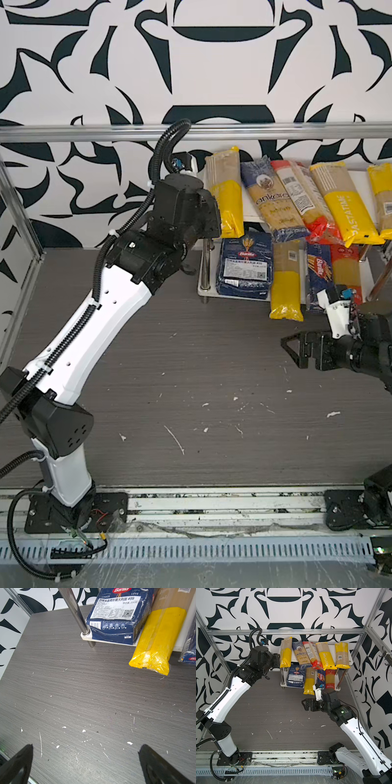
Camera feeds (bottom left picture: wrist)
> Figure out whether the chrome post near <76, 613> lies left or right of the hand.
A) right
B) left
B)
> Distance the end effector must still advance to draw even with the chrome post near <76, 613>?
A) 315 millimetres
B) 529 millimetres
A)
